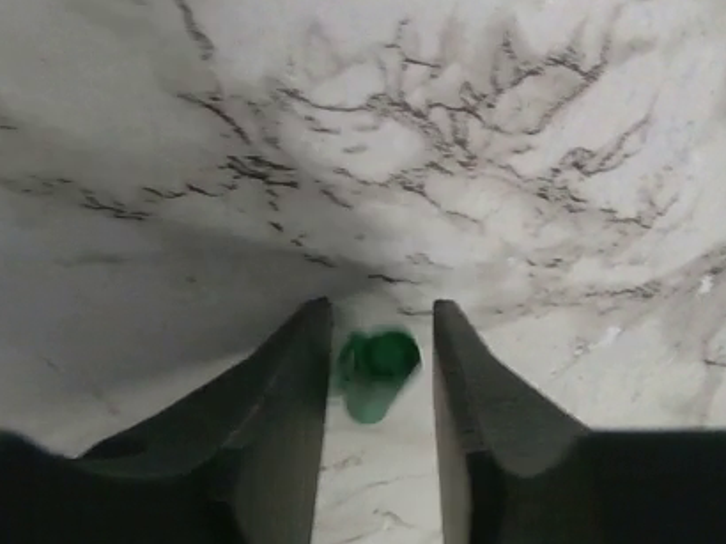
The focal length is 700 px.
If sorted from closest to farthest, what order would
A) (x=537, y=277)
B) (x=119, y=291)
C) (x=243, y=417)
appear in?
(x=243, y=417) → (x=119, y=291) → (x=537, y=277)

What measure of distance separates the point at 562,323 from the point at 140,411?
0.112 m

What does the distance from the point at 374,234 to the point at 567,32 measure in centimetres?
6.0

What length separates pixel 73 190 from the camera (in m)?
0.118

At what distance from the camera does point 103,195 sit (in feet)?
0.395

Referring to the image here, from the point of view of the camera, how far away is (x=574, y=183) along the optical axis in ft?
0.551

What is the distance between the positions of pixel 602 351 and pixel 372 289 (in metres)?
0.090

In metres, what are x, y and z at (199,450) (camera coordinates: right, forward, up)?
(-0.017, 0.074, -0.018)

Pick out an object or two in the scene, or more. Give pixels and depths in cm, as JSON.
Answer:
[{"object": "green cap", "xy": [376, 369], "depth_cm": 15.7}]

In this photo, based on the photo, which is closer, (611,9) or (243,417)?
(243,417)

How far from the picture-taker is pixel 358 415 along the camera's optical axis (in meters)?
0.171

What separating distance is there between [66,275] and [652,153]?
14.0 centimetres

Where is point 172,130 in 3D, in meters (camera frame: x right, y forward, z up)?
(-0.032, 0.120, 0.024)

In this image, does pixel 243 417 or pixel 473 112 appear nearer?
pixel 243 417

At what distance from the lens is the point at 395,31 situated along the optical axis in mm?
127

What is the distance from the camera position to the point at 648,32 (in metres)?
0.154

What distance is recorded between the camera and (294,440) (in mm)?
105

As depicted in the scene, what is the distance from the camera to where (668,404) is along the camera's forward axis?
244 mm
